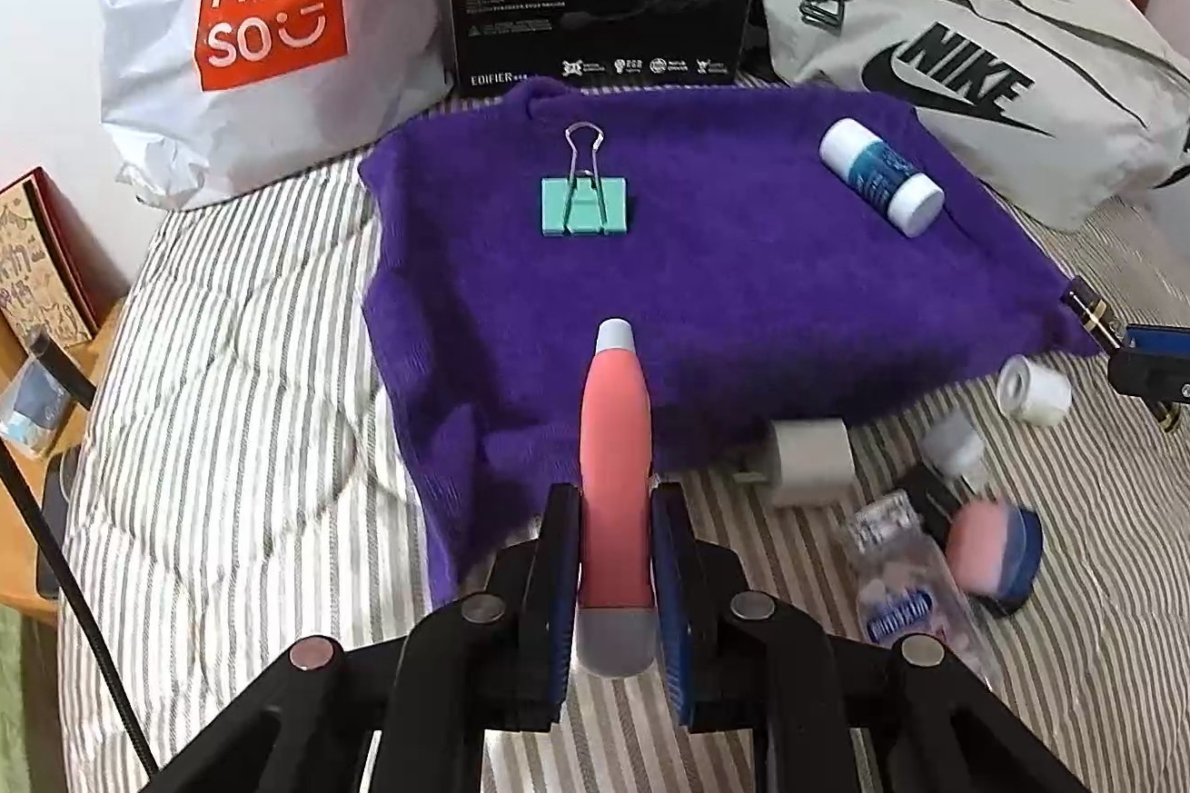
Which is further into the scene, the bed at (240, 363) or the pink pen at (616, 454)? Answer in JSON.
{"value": "bed"}

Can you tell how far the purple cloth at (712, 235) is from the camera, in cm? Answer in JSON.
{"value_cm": 27.8}

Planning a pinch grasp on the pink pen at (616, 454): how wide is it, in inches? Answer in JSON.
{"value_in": 0.6}

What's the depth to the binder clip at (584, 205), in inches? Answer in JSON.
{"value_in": 10.6}

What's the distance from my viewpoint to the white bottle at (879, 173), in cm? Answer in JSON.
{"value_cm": 28.1}

